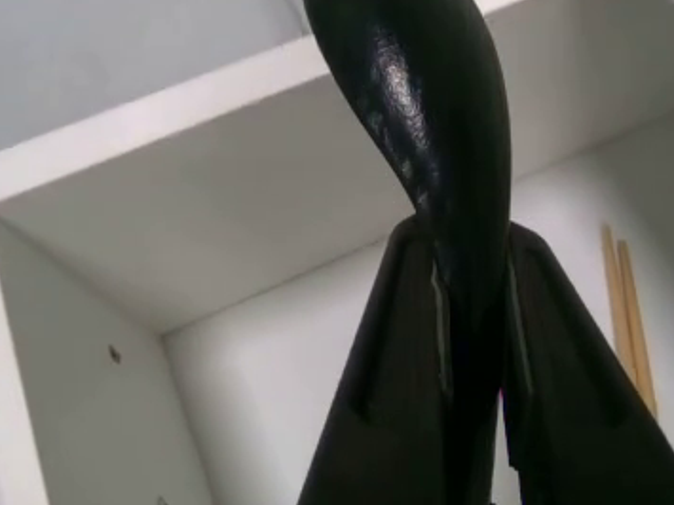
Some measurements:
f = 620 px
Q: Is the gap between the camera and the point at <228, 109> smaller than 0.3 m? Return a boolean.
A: true
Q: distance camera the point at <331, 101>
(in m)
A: 0.211 m
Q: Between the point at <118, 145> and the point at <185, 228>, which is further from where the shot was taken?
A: the point at <185, 228>
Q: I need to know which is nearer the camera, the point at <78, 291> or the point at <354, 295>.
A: the point at <78, 291>
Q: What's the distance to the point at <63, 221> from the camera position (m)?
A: 0.220 m
